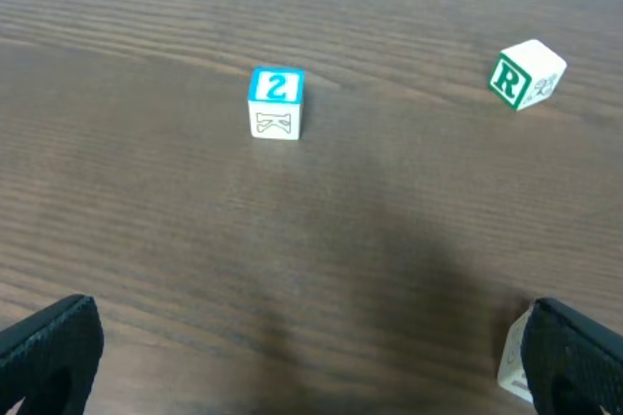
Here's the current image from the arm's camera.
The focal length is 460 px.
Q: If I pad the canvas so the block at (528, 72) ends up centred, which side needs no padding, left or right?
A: left
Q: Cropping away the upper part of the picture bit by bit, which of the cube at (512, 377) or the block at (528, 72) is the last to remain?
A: the cube
